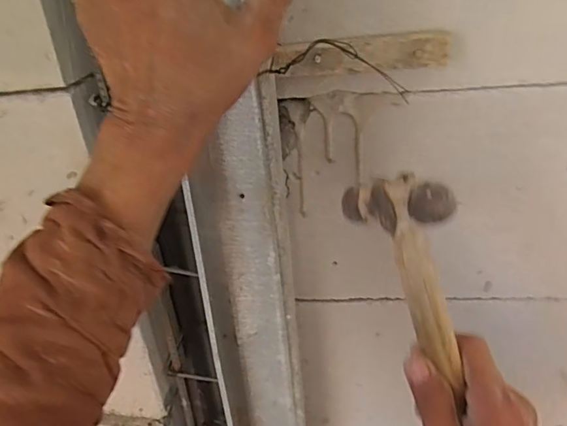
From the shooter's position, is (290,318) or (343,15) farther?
(290,318)

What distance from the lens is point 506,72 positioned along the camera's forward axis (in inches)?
14.24

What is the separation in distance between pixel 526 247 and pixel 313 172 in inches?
7.94

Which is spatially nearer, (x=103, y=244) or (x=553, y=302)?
(x=103, y=244)

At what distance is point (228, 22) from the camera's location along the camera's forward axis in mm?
244

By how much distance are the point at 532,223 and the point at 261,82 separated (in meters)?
0.264

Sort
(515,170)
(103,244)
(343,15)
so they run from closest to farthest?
(103,244) → (343,15) → (515,170)

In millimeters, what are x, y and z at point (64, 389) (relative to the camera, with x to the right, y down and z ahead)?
(-107, 86, 240)

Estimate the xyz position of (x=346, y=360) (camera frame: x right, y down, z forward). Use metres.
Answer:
(0.066, 0.155, 0.511)

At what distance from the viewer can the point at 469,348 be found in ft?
0.995

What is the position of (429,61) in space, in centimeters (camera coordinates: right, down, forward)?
(10.4, -10.8, 34.8)

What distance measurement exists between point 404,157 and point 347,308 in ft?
0.544

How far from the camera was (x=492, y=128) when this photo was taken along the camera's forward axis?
1.254ft

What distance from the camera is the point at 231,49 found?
24.9cm

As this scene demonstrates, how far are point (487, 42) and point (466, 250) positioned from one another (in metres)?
0.180

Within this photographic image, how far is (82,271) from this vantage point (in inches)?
9.43

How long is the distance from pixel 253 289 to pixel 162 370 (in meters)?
0.205

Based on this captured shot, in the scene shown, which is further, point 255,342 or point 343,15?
point 255,342

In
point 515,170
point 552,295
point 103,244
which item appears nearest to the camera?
point 103,244

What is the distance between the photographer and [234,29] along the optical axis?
0.246 meters

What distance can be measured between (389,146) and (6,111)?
0.327 m

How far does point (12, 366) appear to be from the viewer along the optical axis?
0.231 m

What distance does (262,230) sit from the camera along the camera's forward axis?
1.424 feet
